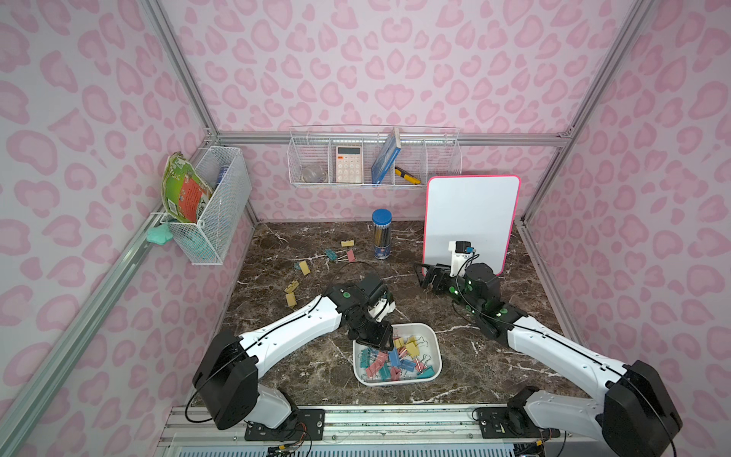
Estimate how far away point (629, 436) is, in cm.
40.7
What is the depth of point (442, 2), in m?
0.722
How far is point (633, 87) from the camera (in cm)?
76.3
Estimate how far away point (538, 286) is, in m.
1.017
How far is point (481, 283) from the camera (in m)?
0.597
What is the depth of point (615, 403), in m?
0.404
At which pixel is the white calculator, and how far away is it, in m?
(349, 157), 0.960 m
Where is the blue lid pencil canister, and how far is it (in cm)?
(382, 218), 96.6 cm
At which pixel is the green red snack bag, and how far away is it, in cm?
(184, 187), 74.5 cm
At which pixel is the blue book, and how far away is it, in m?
(391, 150), 0.878 m
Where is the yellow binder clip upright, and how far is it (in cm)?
(304, 265), 104.5 cm
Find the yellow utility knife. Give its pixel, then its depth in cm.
(411, 178), 98.5 cm
